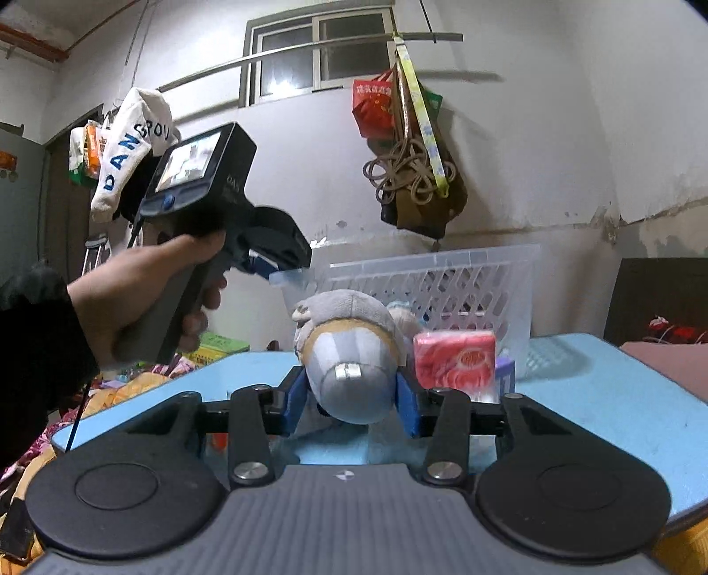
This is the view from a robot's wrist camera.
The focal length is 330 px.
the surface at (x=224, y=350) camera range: 1.110 metres
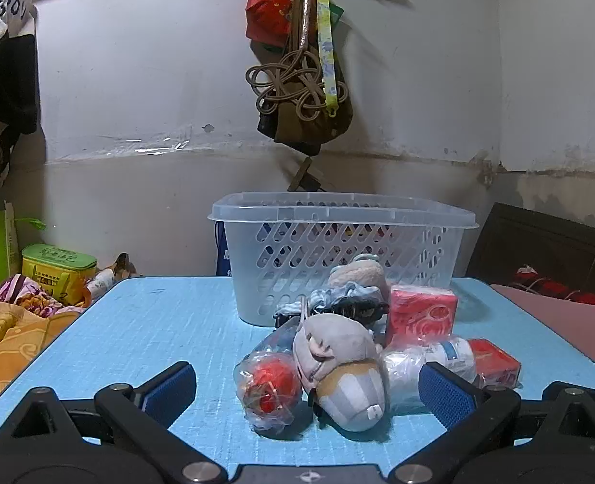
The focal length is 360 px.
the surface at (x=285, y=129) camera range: 0.959 metres
